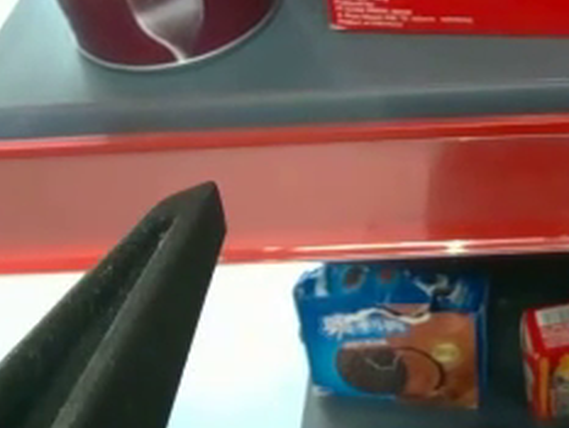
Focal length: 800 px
Q1. Camera-to-pixel x=489, y=289 range?
A1. approx. 0.557 m

Q2. Which lies at a shorter distance from the camera: pixel x=306, y=179 or pixel x=413, y=394?
A2. pixel x=306, y=179

Q3. How far away from the viewer does pixel x=462, y=218 sit?
A3. approx. 0.217 m

Q4. Camera distance of pixel x=250, y=89?
A4. approx. 0.228 m

Q5. Using depth, how far is pixel x=489, y=289 from pixel x=286, y=218?
A5. approx. 0.362 m

